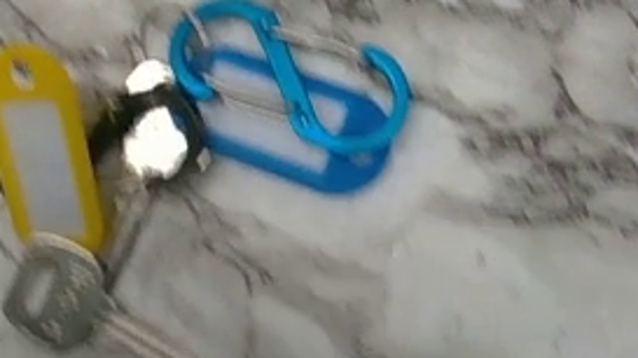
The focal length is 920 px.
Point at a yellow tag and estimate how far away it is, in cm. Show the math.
Pixel: (26, 92)
Edges: (18, 46), (59, 235)
Size in pixels = √((59 - 18)² + (235 - 46)²) = 193 px
Real size ≈ 4.1 cm
Depth = focal length × real size / size in pixels = 920 × 4.1 / 193 = 19.5 cm
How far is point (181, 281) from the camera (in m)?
0.199
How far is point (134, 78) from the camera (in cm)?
20.0
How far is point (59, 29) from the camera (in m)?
0.208
